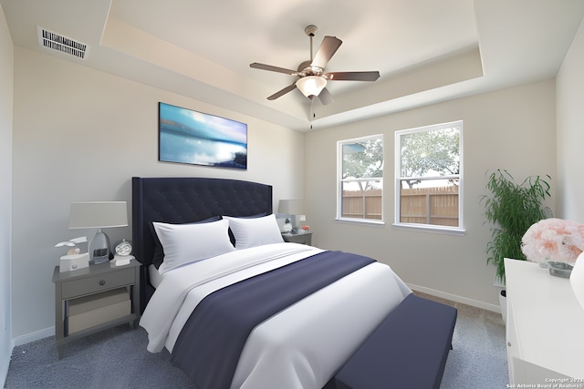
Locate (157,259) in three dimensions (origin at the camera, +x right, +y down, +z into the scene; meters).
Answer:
(-1.43, 0.69, 2.56)

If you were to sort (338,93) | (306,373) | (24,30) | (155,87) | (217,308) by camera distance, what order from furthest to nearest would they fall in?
(338,93) → (155,87) → (24,30) → (217,308) → (306,373)

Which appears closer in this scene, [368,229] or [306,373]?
[306,373]

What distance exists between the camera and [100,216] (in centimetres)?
212

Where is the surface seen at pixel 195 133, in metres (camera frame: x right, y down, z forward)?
(-1.27, -0.80, 3.17)

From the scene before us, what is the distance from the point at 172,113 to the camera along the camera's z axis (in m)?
2.95

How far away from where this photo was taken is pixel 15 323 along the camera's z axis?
82.0 inches

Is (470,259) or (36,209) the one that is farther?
(470,259)

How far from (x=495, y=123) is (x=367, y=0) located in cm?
215

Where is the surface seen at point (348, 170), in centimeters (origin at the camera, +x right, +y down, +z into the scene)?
(101, -43, 432)

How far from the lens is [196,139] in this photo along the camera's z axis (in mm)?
3174

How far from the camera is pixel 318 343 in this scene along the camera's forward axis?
1.34 m

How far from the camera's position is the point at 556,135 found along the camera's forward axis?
2510 mm

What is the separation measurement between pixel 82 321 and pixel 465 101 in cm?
466

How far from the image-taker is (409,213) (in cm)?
362

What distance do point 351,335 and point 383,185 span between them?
2.67 m

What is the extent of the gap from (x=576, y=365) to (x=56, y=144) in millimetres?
3541

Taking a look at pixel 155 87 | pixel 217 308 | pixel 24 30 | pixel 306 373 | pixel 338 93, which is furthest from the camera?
pixel 338 93

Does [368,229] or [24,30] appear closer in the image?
[24,30]

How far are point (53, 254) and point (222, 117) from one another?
2.39m

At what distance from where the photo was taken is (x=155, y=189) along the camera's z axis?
8.87 feet

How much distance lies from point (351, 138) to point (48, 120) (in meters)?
3.79

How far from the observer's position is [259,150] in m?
3.97
